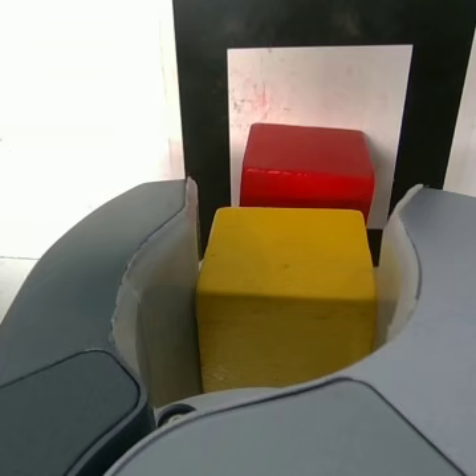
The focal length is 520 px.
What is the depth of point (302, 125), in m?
0.188
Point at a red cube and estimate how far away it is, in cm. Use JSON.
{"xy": [305, 167], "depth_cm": 15.8}
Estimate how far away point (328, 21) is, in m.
0.169
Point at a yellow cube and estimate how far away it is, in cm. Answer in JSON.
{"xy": [287, 293], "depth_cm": 11.6}
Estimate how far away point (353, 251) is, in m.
0.126
